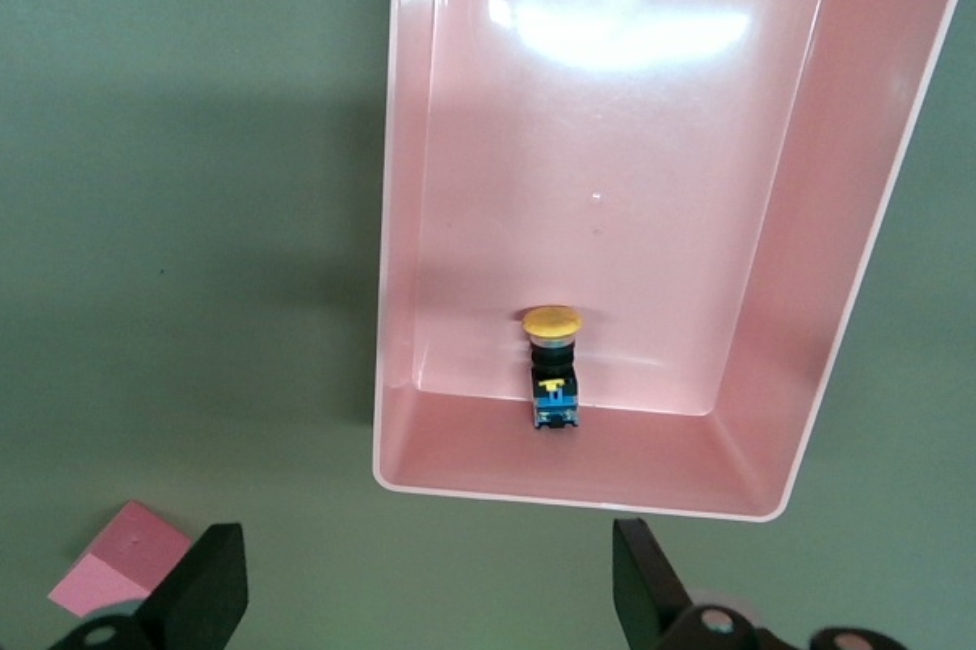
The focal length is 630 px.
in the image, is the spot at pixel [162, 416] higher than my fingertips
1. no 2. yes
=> 2.
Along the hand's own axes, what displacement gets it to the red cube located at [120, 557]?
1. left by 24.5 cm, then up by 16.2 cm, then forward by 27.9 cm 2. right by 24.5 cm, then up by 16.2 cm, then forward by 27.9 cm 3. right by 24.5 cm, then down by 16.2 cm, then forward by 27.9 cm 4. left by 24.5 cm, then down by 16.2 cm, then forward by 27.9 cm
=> 4.
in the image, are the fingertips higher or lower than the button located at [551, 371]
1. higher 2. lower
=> 2.
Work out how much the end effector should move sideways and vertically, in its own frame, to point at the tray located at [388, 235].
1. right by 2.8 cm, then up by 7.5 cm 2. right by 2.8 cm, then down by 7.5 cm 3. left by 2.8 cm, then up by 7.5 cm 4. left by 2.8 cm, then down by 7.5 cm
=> 3.
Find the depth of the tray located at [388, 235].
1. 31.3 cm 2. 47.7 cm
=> 1.
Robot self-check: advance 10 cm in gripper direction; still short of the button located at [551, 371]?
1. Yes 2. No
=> 1.
